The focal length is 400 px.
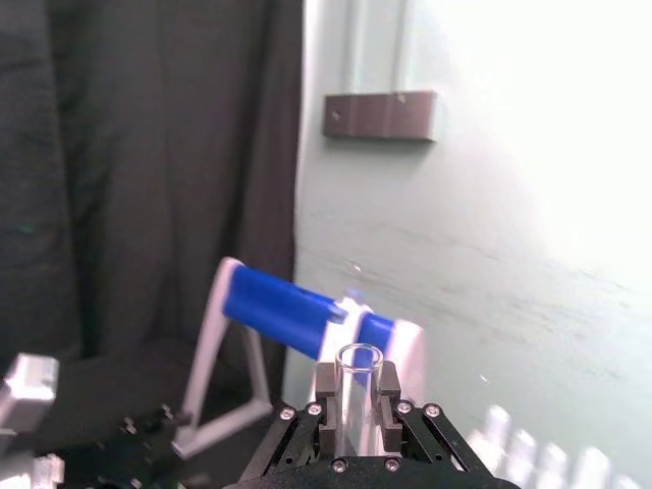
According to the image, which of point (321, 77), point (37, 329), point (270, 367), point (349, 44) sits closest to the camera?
point (37, 329)

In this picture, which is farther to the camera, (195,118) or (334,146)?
(334,146)

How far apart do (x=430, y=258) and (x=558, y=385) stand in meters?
0.31

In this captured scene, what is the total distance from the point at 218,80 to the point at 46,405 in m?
0.69

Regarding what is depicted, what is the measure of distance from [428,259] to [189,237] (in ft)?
1.67

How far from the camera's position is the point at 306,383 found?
43.94 inches

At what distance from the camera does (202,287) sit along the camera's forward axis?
923 millimetres

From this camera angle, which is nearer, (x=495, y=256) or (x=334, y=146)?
(x=495, y=256)

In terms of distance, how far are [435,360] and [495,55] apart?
0.58m

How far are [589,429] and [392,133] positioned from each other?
619mm

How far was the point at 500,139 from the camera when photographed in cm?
68.8

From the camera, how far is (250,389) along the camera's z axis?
2.398ft

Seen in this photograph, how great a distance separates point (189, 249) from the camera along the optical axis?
0.88 metres

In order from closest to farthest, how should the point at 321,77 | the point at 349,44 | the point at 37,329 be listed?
the point at 37,329
the point at 349,44
the point at 321,77

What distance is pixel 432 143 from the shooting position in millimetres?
771

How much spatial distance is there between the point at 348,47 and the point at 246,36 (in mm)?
217

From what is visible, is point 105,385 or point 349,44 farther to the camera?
point 349,44

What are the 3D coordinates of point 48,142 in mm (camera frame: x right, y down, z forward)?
(-442, -165, 634)

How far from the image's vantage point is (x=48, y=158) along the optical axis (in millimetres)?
641

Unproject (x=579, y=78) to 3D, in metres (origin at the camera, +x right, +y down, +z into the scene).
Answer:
(0.386, -0.253, 0.604)

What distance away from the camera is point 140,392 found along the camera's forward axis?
70.4cm

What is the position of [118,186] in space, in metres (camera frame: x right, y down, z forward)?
(-0.391, -0.110, 0.754)

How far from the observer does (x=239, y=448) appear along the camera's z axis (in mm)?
589
